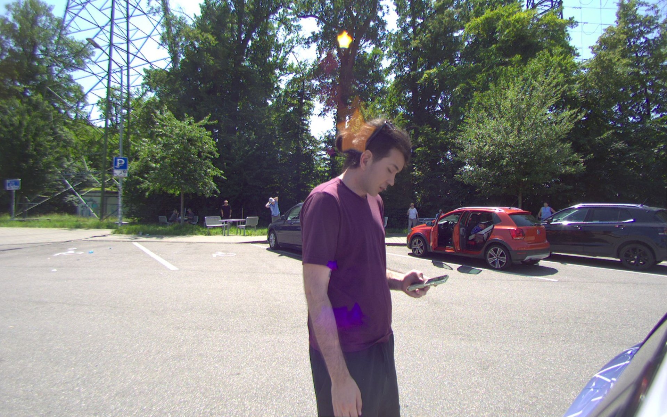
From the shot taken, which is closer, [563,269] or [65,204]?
[563,269]

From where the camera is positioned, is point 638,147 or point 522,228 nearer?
point 522,228

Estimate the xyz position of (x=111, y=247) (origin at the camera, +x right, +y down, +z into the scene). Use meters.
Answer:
(-7.29, 1.39, 11.56)

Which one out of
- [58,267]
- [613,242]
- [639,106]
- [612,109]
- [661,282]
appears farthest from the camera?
[639,106]

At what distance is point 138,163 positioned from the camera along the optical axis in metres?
29.5

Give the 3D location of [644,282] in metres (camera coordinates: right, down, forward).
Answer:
(6.28, 1.49, 6.87)

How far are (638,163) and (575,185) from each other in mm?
3791

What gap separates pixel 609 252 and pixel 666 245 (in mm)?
1095

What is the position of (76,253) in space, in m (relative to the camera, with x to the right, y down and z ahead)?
(-7.57, 1.40, 10.34)

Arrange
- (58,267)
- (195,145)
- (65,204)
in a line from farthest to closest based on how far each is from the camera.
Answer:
1. (65,204)
2. (195,145)
3. (58,267)

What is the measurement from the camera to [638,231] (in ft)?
27.4

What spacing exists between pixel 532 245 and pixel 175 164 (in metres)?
16.5

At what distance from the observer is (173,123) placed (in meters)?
17.7

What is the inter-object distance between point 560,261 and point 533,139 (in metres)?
8.43

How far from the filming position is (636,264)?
8431mm

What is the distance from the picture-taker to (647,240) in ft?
27.8

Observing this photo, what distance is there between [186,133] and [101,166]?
20719 mm

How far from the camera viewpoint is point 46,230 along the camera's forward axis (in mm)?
17851

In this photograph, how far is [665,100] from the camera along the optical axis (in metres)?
21.9

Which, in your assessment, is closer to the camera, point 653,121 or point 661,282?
point 661,282

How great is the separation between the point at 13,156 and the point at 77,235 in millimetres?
18079

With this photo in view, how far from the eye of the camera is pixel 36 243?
1275 cm

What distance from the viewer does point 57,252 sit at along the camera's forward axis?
10585 mm
